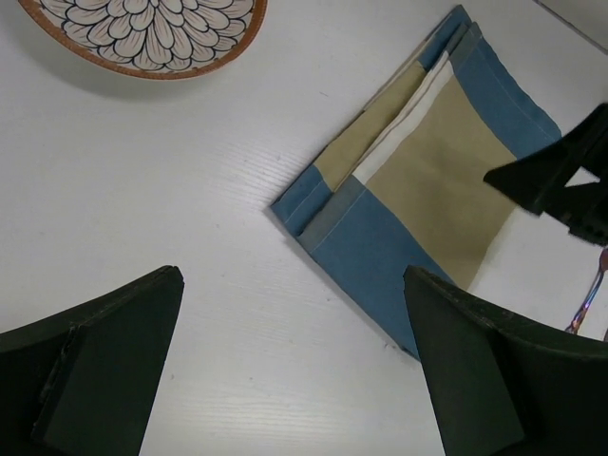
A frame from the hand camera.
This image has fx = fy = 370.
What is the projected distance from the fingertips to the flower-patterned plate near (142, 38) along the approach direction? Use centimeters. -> About 25.1 cm, forward only.
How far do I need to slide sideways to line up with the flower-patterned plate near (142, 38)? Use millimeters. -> I'd say 135 mm to the left.
